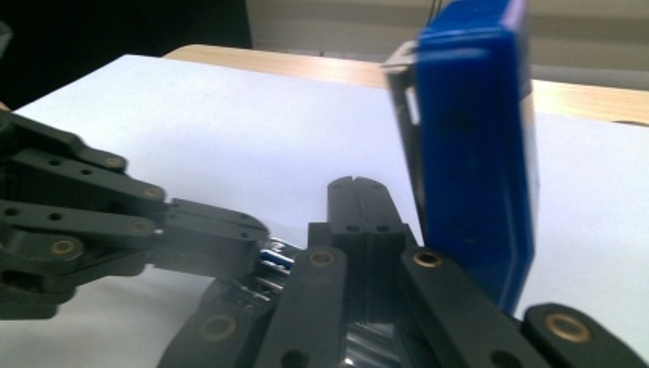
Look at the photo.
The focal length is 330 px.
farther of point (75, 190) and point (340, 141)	Point (340, 141).
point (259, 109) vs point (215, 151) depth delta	1.6 inches.
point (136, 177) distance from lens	9.5 inches.
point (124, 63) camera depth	16.4 inches.
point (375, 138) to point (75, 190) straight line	7.4 inches.
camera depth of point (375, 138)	9.9 inches.
